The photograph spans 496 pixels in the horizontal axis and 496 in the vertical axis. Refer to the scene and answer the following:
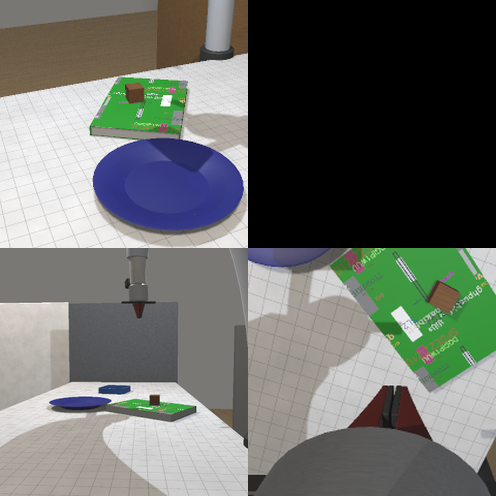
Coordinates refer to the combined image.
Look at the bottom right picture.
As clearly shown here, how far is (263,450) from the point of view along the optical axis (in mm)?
520

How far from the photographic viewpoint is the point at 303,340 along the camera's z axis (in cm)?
42.3

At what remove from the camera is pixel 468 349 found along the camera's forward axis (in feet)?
1.236

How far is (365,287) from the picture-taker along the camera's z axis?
0.358 m

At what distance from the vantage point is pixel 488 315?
0.352 meters

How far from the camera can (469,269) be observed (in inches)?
12.95

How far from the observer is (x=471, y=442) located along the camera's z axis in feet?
1.530

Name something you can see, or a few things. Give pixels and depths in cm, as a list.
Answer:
- cube (443, 296): 32.1 cm
- book (407, 284): 34.8 cm
